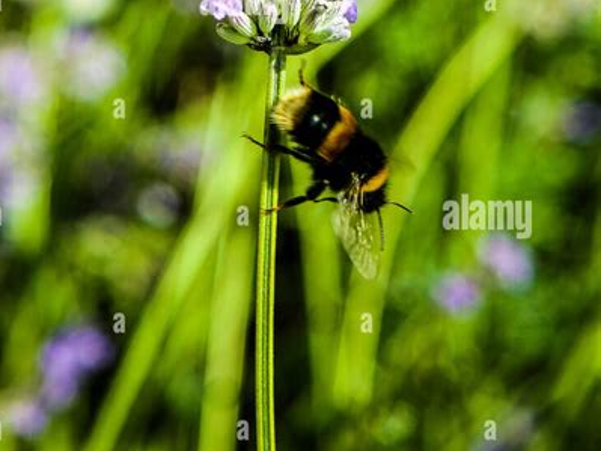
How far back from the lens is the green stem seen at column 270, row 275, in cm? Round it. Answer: 16cm
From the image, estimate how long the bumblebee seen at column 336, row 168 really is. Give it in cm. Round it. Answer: 3cm
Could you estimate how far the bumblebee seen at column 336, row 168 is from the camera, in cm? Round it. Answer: 19cm
